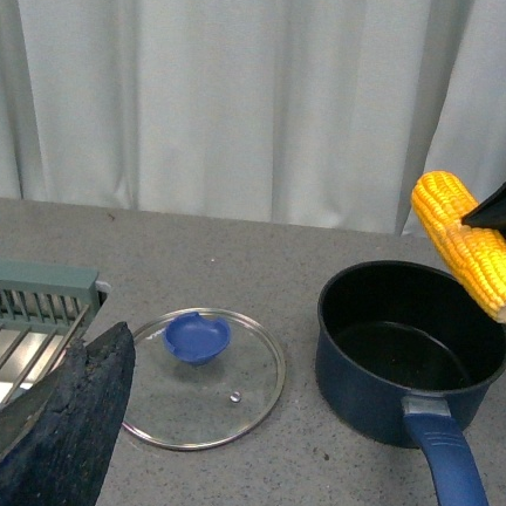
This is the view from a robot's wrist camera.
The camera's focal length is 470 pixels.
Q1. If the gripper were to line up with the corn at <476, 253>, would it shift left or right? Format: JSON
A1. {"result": "right"}

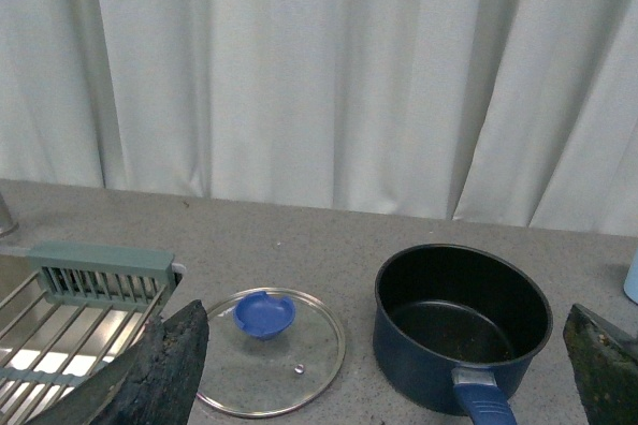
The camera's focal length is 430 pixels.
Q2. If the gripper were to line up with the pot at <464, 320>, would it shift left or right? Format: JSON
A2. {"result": "right"}

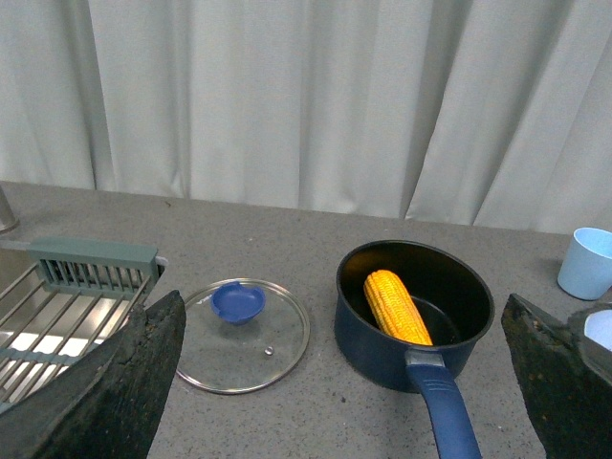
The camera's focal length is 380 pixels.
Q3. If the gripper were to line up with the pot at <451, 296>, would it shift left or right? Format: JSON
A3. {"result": "right"}

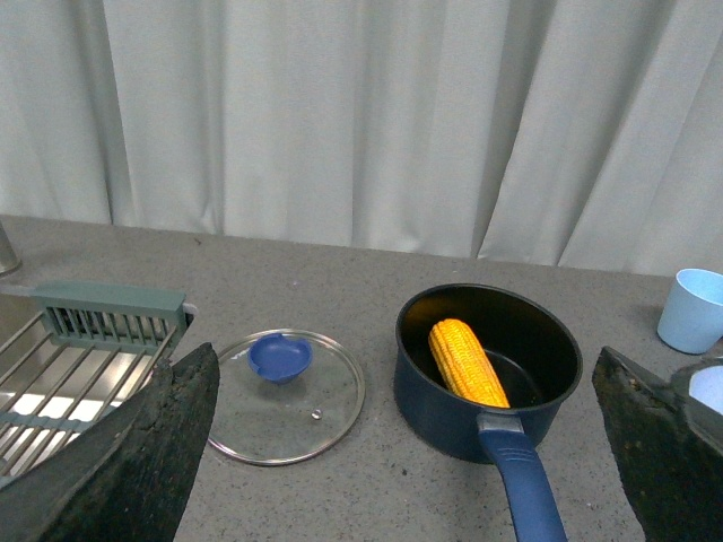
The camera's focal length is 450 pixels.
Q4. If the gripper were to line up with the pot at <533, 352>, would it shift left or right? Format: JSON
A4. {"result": "right"}

